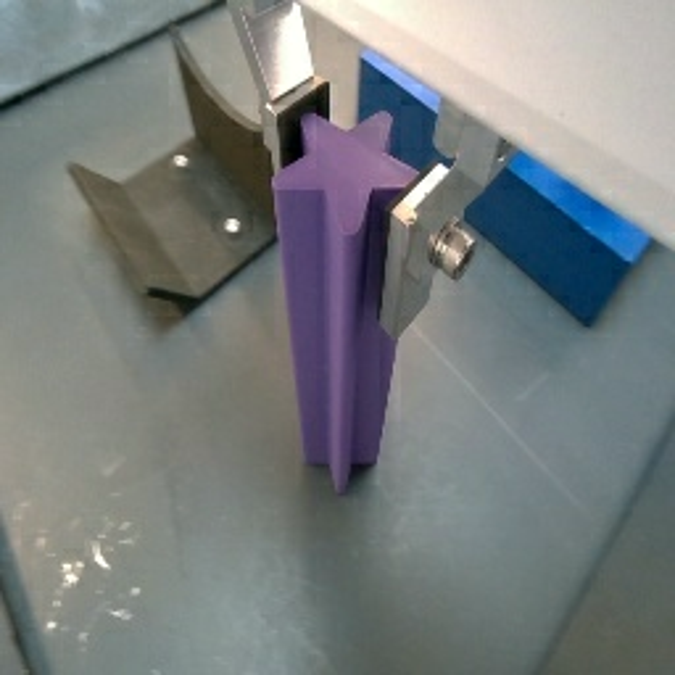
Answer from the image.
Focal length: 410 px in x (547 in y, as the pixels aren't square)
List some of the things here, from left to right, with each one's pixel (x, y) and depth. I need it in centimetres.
black curved metal bracket: [204, 209]; 31.8 cm
blue rectangular block: [573, 246]; 25.9 cm

